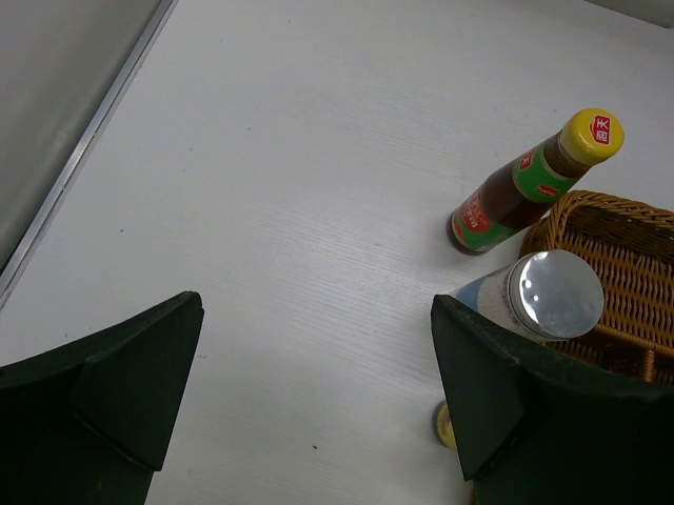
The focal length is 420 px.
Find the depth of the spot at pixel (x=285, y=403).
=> 14.5in.
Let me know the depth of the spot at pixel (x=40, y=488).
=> 2.8in.
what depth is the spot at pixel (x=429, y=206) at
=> 16.9in.
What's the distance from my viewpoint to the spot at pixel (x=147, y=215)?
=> 16.0in.
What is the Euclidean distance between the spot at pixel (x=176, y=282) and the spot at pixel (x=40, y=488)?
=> 13.1in.
